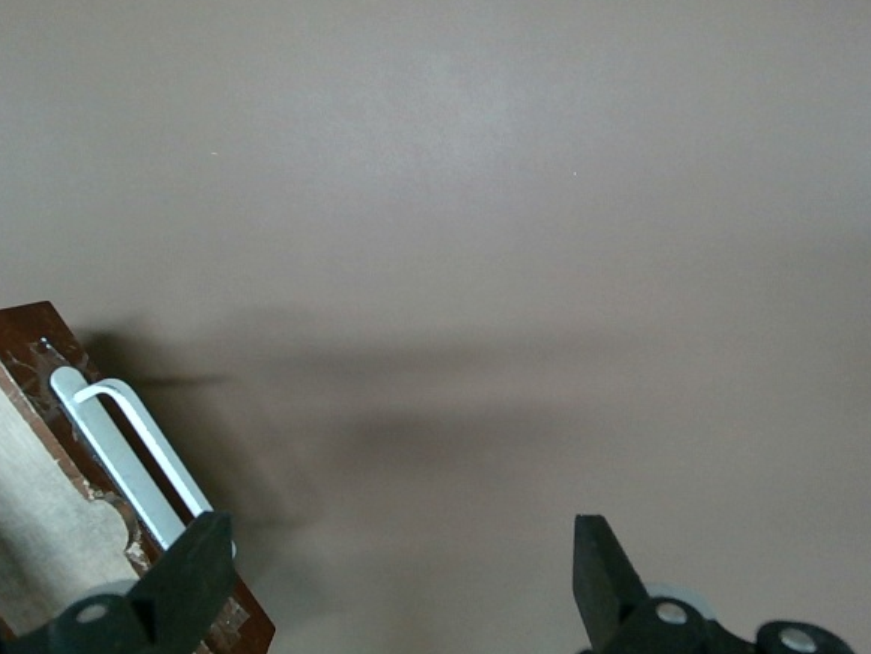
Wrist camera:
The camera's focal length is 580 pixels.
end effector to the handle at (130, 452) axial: 9.8 in.
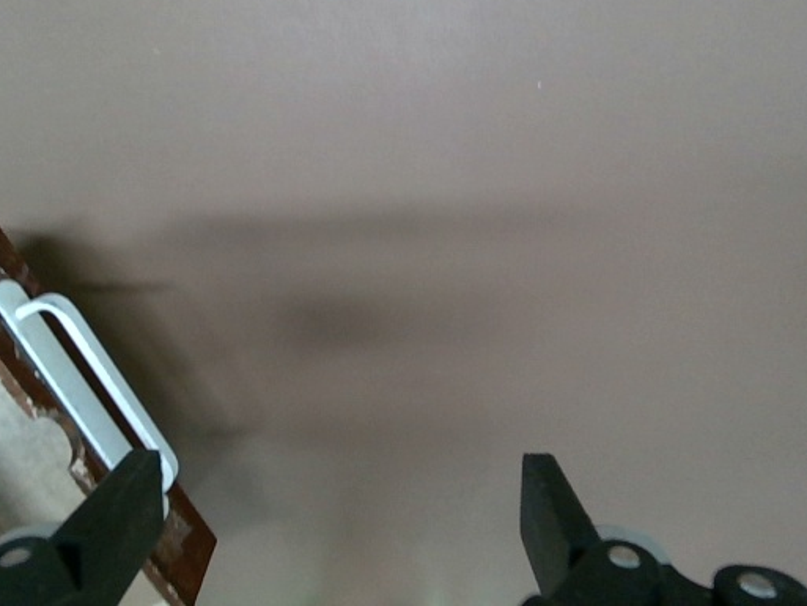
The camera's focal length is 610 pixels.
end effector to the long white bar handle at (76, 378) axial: 10.5 in.
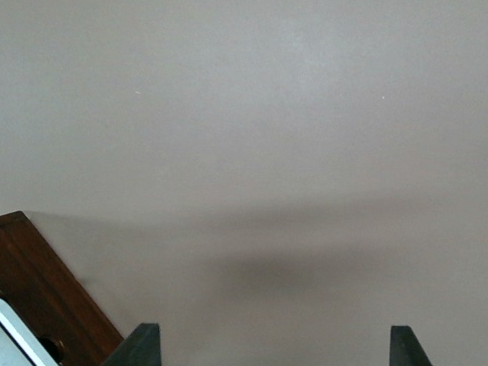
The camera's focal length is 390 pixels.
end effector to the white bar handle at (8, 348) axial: 8.9 in.
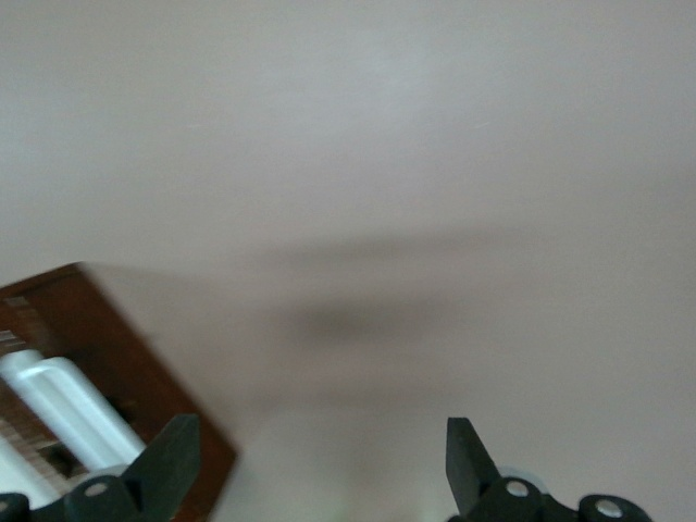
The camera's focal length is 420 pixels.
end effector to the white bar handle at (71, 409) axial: 9.4 in.
